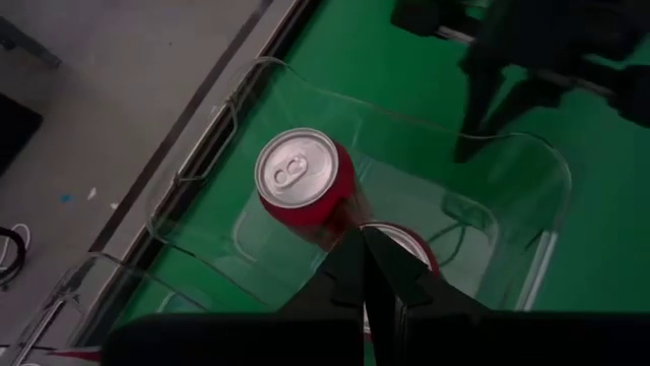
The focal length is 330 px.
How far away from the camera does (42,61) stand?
2103 millimetres

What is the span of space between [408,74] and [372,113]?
0.199 feet

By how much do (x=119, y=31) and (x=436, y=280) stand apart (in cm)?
254.8

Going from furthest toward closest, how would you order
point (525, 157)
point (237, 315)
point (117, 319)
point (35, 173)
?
point (35, 173) → point (117, 319) → point (525, 157) → point (237, 315)

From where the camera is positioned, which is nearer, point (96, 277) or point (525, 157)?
point (525, 157)

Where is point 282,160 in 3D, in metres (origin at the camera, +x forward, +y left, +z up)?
(0.197, 0.027, 0.015)

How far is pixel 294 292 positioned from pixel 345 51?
0.924 feet

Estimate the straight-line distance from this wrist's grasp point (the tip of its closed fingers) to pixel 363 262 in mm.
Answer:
30

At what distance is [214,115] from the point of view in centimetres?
39.4

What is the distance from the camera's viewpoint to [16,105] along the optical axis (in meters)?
1.78

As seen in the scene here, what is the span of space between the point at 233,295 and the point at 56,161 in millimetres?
1977

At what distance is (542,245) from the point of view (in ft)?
0.88

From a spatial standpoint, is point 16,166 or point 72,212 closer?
point 72,212

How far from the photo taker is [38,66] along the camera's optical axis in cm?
209.5

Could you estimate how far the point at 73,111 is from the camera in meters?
1.85

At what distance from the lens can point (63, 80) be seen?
6.491ft

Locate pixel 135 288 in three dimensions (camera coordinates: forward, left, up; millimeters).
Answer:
(348, 205, -109)

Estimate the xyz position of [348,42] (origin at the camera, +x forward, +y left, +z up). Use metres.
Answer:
(0.400, -0.026, 0.175)

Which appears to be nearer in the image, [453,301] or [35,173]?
[453,301]

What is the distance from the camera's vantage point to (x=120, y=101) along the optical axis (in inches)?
69.96

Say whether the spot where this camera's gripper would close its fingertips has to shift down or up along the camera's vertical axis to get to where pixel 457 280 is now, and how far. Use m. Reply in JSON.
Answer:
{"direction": "down", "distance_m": 0.060}

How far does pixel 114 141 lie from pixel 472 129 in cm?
187.5

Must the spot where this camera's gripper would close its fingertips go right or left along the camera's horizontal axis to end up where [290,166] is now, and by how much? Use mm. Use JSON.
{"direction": "left", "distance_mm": 32}

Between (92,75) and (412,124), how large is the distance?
2240 millimetres

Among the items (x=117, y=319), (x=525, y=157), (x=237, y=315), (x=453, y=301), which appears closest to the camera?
(x=237, y=315)

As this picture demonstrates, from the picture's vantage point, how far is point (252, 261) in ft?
1.07

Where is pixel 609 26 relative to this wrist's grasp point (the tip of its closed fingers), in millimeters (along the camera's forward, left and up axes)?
(48, -127, 96)
